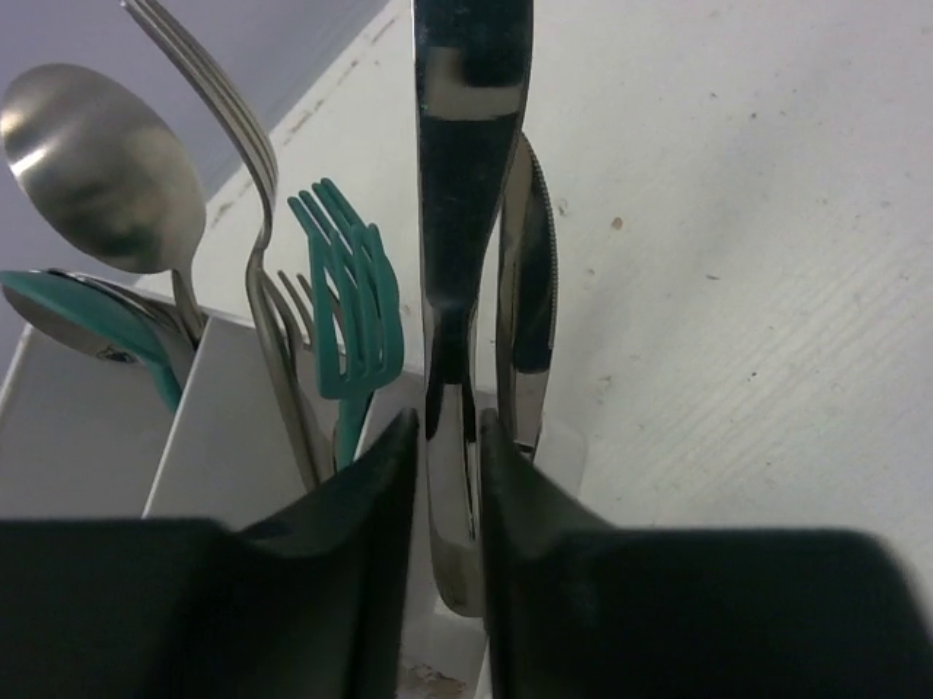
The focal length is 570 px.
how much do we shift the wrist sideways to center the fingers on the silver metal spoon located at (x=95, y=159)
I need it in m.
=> 0.081 m left.
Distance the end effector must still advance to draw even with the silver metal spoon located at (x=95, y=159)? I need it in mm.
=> Roughly 42 mm.
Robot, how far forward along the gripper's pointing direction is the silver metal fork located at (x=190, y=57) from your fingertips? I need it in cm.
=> Roughly 4.0 cm.
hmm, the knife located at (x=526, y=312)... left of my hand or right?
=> Right.
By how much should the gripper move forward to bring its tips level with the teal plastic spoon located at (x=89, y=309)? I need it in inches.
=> Roughly 1.1 in.
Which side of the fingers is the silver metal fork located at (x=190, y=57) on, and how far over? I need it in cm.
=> 4.9 cm left.
